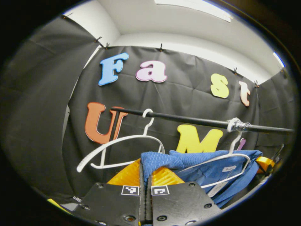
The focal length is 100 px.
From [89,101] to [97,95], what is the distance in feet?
0.230

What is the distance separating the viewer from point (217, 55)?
0.744 m

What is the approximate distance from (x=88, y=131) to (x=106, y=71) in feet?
1.598

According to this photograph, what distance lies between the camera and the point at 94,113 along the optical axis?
0.564m

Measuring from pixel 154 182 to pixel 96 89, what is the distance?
69.6cm

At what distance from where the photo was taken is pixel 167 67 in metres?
0.638

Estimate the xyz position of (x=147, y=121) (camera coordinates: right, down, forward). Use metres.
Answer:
(-0.017, 0.058, 0.573)

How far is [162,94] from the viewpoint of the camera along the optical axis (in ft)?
1.974

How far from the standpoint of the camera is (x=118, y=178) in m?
0.077

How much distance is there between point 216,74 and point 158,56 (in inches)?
19.02

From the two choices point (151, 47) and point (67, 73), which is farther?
point (151, 47)

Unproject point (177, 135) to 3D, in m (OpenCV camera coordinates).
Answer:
(0.152, 0.142, 0.544)

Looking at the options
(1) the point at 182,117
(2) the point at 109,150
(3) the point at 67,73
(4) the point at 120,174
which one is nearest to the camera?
(4) the point at 120,174

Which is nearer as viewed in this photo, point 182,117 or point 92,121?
point 182,117

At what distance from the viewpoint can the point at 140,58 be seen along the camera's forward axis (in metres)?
0.651

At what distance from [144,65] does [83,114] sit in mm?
573

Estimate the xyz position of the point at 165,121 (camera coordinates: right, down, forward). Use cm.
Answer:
(8.3, 5.3, 56.4)

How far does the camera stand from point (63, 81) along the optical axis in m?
0.434

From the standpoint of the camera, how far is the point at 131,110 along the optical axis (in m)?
0.327

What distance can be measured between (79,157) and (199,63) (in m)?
1.220

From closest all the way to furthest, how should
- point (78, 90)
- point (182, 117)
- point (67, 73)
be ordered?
point (182, 117) → point (67, 73) → point (78, 90)

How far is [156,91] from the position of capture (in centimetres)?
60.4
